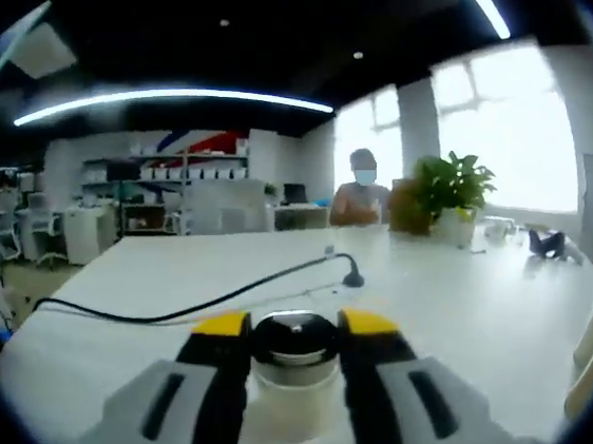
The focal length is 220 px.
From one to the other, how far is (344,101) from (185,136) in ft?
11.97

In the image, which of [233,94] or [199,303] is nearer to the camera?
[199,303]

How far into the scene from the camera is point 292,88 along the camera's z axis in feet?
11.39

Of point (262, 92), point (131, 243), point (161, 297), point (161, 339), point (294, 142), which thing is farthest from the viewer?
point (294, 142)

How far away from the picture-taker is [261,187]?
1299 millimetres

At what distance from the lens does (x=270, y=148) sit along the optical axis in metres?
5.25

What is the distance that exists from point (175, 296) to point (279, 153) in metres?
5.39

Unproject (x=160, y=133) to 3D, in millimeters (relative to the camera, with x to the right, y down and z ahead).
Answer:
(-3171, -2047, 4152)

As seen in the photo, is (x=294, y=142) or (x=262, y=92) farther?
(x=294, y=142)

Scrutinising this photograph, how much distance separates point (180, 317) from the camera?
23.7 centimetres

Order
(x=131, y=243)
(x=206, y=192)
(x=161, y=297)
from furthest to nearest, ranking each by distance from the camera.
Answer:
(x=206, y=192) → (x=131, y=243) → (x=161, y=297)

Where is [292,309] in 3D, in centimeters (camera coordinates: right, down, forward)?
(-0.5, 12.0, 28.7)

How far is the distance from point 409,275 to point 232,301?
342 millimetres

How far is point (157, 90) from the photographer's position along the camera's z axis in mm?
2444

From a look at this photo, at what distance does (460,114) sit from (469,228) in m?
2.23

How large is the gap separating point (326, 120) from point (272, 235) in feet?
14.87

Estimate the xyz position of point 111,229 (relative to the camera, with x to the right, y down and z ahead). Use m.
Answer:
(-2.914, 0.139, 2.573)

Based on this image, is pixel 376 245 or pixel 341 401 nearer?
pixel 341 401

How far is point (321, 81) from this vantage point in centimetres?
324.6

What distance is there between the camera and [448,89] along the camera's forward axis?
6.229 ft

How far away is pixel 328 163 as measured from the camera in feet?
15.36

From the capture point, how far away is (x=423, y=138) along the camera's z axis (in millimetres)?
2457

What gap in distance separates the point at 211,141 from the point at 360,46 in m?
3.82
